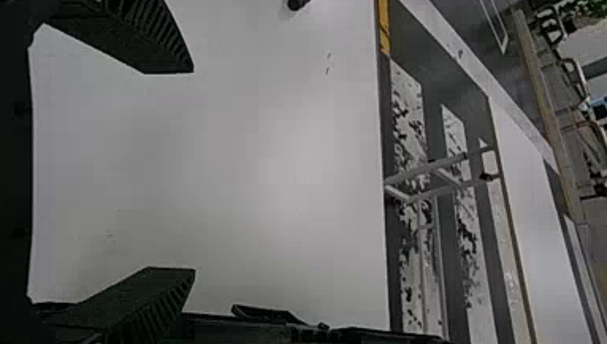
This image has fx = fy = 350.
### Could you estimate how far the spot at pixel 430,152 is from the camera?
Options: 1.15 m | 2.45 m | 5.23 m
2.45 m

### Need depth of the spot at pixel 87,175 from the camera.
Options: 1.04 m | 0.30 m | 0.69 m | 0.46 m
0.30 m

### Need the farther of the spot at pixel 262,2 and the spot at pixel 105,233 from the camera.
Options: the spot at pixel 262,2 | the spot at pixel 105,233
the spot at pixel 262,2

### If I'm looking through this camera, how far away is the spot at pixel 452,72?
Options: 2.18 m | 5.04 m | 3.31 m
3.31 m

